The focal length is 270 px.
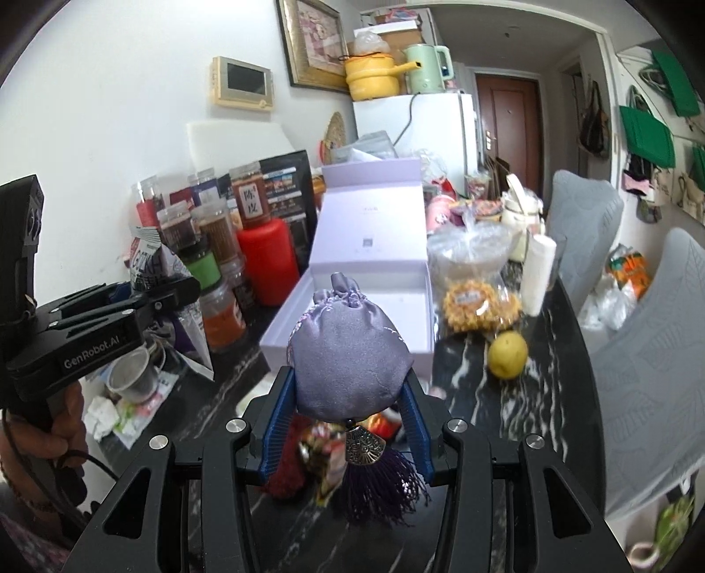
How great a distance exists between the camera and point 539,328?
355 millimetres

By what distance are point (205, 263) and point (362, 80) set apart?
1012mm

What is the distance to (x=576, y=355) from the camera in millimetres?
292

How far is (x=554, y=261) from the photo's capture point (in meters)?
0.383

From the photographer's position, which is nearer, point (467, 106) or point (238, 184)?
point (238, 184)

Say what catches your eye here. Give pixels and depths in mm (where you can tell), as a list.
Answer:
- snack packet (480,304): 361 mm
- yellow fruit (507,355): 275 mm
- open lilac box (402,307): 455 mm
- lilac satin pouch (350,357): 111 mm
- paper roll (540,276): 346 mm
- steel cup (132,381)

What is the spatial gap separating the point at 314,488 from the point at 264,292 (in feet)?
1.197

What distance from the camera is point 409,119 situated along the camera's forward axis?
2.959ft

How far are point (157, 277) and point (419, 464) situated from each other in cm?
17.1

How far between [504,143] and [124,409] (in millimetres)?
4234

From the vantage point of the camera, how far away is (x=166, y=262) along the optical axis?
141 mm

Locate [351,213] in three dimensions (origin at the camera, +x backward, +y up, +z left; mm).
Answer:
(-548, 182, -10)

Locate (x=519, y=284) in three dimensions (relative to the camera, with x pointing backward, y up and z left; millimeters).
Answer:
(-463, 32, -344)

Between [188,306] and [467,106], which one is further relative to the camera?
[467,106]

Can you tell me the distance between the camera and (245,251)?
0.456 m

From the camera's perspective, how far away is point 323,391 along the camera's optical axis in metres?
0.107

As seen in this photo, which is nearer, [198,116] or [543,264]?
[543,264]

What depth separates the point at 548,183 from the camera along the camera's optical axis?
2613 millimetres
